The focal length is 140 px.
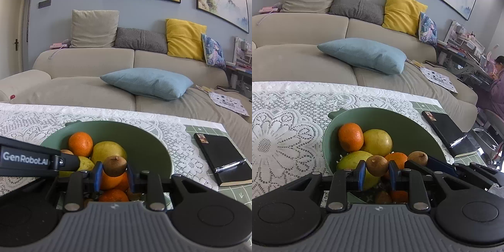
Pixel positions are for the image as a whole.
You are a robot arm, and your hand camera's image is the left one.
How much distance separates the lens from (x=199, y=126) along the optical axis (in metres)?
0.499

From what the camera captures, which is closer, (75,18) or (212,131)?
(212,131)

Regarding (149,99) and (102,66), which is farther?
(102,66)

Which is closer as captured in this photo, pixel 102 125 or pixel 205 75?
pixel 102 125

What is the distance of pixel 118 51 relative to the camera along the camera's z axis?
1.158m

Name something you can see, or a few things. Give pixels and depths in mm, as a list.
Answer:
- brown fruit (115, 166): 134 mm

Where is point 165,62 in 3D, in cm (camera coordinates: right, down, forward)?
(35.4, -55.3, 115.3)

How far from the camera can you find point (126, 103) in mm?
667

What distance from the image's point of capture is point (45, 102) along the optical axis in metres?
0.595

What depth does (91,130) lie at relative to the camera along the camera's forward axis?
0.898ft

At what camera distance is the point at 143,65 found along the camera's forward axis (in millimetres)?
1169

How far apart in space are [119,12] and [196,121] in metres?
1.249

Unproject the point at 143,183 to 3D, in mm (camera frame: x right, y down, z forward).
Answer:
(12, 39, 93)

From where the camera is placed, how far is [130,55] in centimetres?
116.0

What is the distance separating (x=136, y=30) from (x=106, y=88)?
2.701ft

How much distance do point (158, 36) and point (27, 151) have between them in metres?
1.430

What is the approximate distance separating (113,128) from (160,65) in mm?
1076

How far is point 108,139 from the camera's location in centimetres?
28.1
